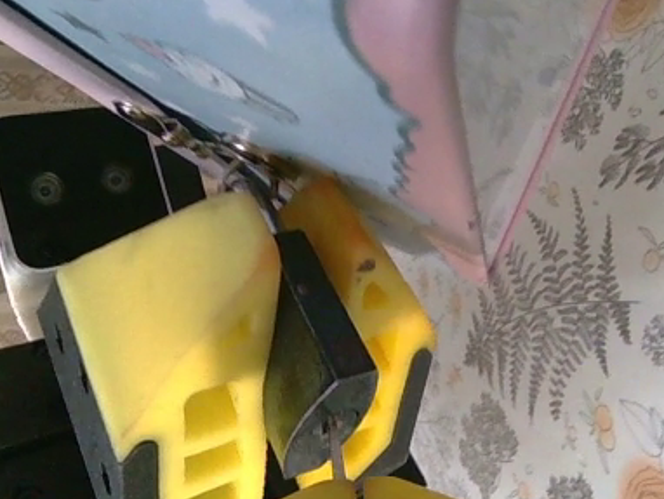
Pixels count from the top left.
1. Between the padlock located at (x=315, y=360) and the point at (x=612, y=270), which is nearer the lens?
padlock located at (x=315, y=360)
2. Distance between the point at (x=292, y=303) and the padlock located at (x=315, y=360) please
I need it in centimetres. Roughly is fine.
1
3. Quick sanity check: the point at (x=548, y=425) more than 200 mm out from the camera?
Yes.
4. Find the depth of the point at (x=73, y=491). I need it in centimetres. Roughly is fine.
15
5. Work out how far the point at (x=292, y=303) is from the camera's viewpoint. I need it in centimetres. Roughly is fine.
10
